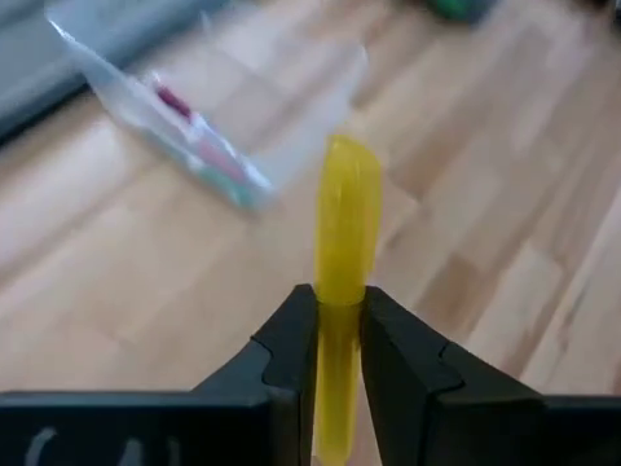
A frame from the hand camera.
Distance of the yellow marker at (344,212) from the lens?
Approximately 8.7 centimeters.
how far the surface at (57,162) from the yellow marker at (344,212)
Approximately 32.2 centimeters.
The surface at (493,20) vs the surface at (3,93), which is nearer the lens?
The surface at (3,93).
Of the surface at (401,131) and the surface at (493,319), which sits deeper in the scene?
The surface at (401,131).
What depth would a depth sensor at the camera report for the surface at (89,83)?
Approximately 33.8 centimeters.
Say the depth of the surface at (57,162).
Approximately 32.7 centimeters.
